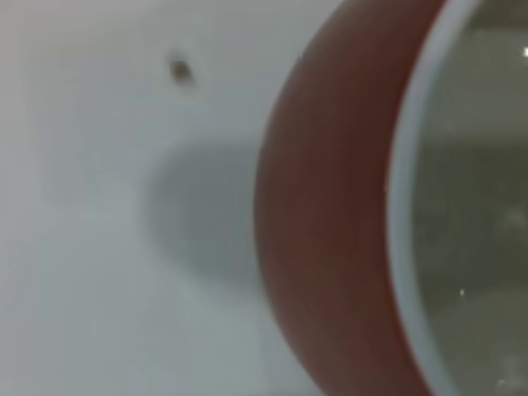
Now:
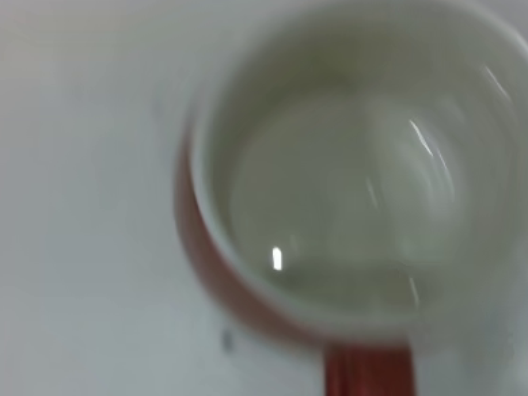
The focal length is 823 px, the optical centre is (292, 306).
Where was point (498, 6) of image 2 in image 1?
out of view
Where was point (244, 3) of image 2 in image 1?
out of view
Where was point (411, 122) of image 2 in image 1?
out of view
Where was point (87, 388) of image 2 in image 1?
out of view
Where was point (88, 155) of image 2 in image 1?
out of view
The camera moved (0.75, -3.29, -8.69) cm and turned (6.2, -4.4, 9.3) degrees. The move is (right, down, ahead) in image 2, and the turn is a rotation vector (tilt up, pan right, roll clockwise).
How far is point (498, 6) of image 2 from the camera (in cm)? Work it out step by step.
Match in image 1: out of view, so can't triangulate
Depth by eye: about 26.1 cm
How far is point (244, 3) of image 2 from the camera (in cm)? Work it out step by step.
Match in image 1: out of view, so can't triangulate
Depth by eye: about 25.8 cm
